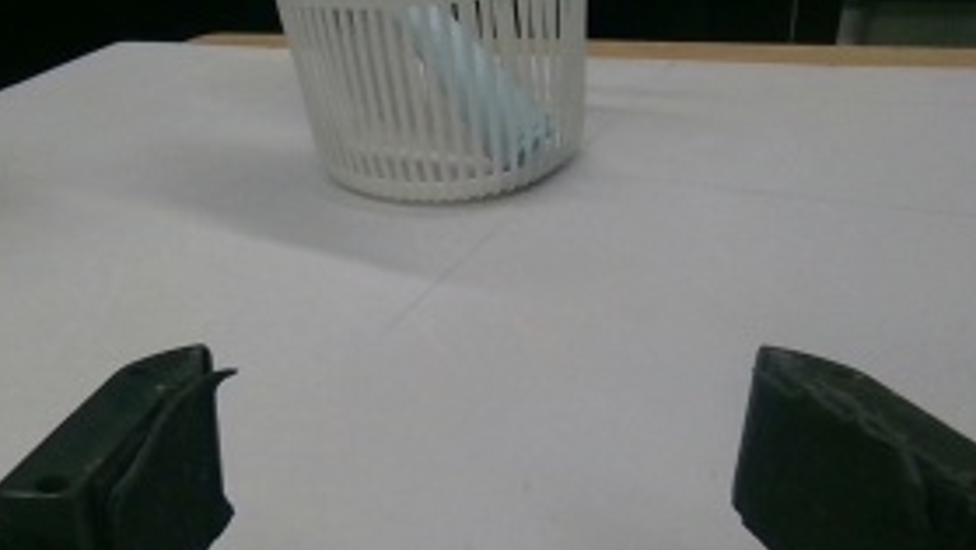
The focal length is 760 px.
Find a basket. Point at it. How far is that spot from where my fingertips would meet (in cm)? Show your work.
Where the fingertips would meet: at (478, 418), depth ≈ 11.2 cm
Basket: at (435, 71), depth ≈ 29.0 cm
Forward = object depth − fingertip depth = 29.0 − 11.2 = 17.8 cm
Right of the fingertips ≈ -0.2 cm
Down from the fingertips ≈ -12.2 cm
Distance = √(forward² + right² + down²) = √(17.8² + (-0.2)² + (-12.2)²) = 21.6 cm
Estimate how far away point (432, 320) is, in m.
0.256
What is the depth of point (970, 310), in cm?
21.7
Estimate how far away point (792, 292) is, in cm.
23.7
